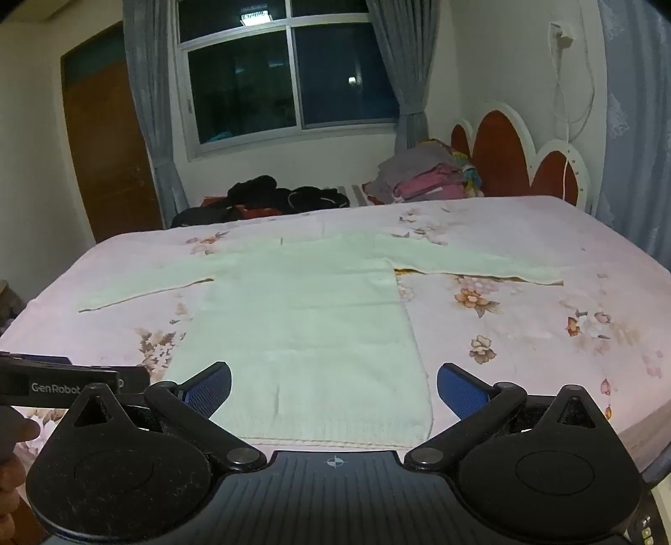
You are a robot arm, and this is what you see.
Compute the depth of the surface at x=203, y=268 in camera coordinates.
28 inches.

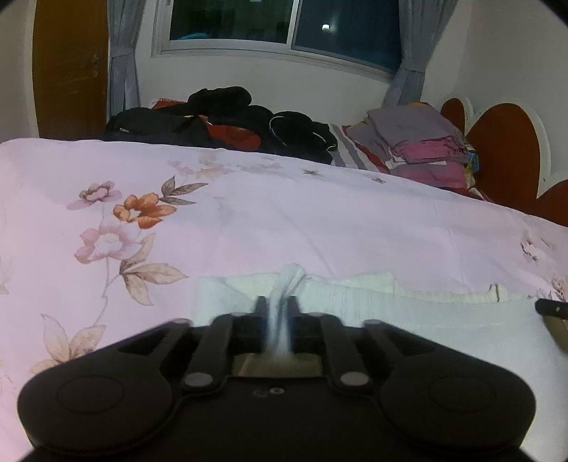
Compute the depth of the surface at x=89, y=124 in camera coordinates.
58 inches.

